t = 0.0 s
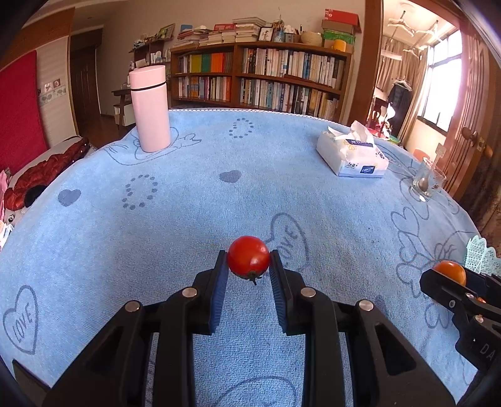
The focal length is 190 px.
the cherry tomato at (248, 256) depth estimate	10.8 cm
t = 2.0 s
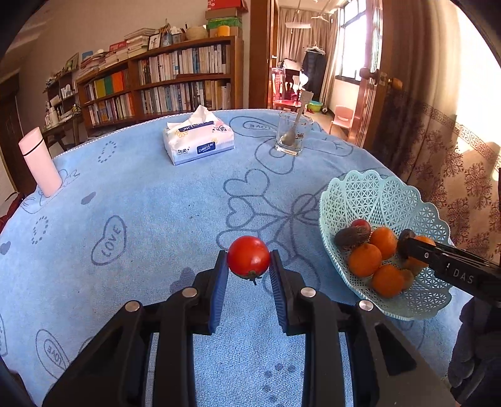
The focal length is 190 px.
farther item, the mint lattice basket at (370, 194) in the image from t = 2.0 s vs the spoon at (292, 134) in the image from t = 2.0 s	the spoon
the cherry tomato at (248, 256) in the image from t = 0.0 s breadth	2.6 cm
